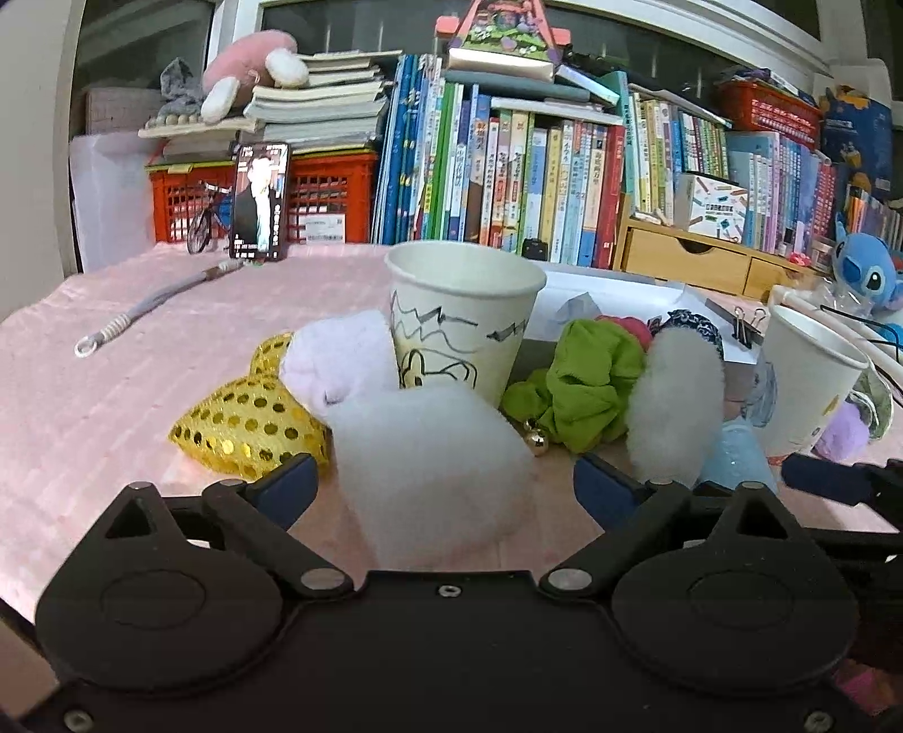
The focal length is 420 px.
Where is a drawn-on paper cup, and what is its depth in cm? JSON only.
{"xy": [462, 301], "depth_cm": 16.3}
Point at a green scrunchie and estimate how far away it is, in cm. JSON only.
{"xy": [575, 400], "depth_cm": 18.5}
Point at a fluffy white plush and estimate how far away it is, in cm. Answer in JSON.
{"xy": [675, 410], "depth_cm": 16.3}
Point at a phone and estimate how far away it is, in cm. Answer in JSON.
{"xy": [261, 164], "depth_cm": 47.1}
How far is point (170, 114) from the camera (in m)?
0.467
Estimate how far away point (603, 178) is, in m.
0.569
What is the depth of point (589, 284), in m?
0.453
